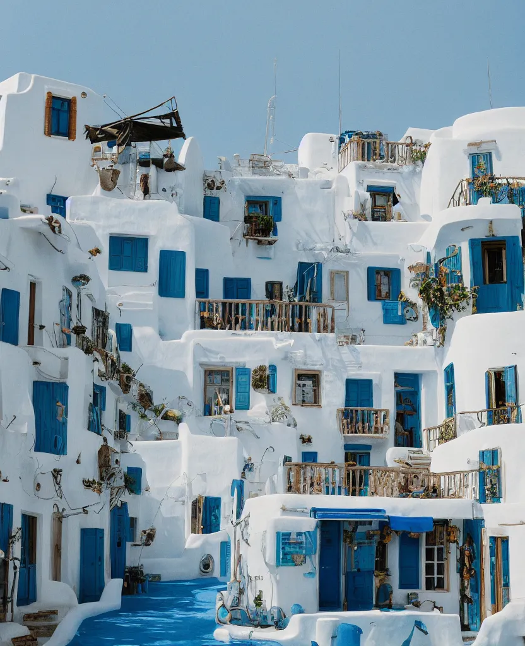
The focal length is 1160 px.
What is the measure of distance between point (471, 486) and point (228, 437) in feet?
29.3

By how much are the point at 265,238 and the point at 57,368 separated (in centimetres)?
1874

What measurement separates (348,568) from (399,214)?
21.2 metres

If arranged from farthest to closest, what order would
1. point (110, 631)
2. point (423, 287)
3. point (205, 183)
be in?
point (205, 183) > point (423, 287) > point (110, 631)

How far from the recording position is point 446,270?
39.8 meters

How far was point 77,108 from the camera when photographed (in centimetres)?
4578

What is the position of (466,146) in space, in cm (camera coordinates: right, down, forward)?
(815, -704, 4634)

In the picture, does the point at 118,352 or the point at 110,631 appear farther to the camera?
the point at 118,352

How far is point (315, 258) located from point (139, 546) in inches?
592

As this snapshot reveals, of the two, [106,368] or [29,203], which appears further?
[29,203]

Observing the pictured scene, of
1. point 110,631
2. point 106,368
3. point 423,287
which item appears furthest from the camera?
point 423,287

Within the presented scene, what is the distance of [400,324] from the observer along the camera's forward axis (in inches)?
1784

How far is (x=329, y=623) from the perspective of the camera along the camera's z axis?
2683 cm

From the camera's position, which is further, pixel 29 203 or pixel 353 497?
pixel 29 203

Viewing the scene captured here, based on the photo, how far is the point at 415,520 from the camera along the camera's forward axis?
98.0ft

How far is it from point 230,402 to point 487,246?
34.3 feet

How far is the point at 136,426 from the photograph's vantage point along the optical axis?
130 feet

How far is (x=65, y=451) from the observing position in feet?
94.9

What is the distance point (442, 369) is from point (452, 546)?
10.9 metres

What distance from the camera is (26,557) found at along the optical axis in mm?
27062

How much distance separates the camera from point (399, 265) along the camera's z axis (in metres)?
46.1

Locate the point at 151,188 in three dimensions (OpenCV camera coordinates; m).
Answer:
(-4.30, -5.23, 45.09)

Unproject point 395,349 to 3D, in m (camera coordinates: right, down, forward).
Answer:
(4.86, 0.98, 42.25)
